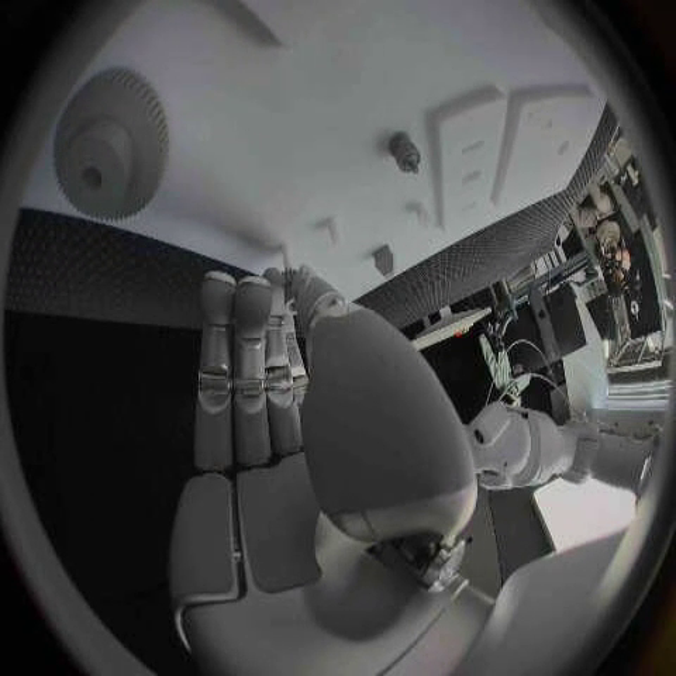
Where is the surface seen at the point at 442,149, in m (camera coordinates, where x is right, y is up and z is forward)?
(0.068, 0.092, 0.083)

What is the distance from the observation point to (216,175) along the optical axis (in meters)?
0.07

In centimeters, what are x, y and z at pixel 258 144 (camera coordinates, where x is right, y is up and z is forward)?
(-3.6, 7.4, 6.8)

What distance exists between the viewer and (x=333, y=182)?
10.1 centimetres

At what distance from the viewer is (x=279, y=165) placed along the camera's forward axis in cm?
8.2

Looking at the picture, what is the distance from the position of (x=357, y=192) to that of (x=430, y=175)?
0.06 meters

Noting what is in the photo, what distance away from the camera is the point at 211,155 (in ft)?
0.21

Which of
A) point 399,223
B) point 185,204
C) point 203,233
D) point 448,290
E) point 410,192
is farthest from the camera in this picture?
point 448,290

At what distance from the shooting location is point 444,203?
12.9cm

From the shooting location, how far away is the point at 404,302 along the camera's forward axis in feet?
1.26

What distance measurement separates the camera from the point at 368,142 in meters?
0.08

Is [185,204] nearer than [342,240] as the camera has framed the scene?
Yes

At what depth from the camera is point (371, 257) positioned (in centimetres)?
19.1

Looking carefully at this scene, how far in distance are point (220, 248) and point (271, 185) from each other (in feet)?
0.18

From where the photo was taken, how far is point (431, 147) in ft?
0.28

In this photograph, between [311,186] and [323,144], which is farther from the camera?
[311,186]

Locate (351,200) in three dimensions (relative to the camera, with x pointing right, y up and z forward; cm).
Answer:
(1.3, 7.6, 11.8)

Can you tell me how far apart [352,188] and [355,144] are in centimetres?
2.8

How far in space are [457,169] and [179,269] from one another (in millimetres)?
217

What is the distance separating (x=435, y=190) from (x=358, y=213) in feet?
0.22

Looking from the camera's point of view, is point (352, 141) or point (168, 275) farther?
point (168, 275)

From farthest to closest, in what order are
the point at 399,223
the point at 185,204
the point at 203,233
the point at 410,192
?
the point at 399,223
the point at 410,192
the point at 203,233
the point at 185,204

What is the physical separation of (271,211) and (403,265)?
6.96 inches
